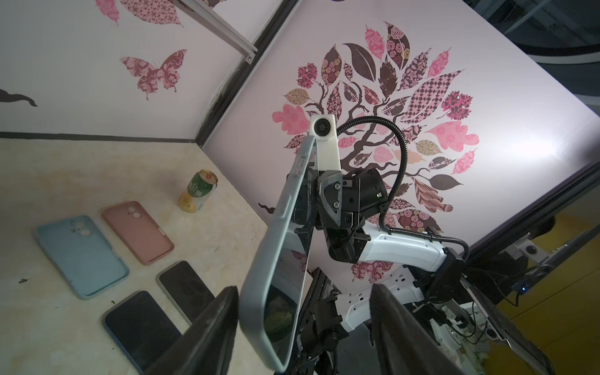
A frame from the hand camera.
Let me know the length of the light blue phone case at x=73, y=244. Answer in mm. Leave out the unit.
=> 148
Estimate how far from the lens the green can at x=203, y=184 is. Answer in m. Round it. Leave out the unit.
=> 0.57
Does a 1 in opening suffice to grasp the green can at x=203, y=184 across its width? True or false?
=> False
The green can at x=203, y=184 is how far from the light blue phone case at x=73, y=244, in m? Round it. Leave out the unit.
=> 0.26
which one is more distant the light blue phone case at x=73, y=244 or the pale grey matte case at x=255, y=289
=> light blue phone case
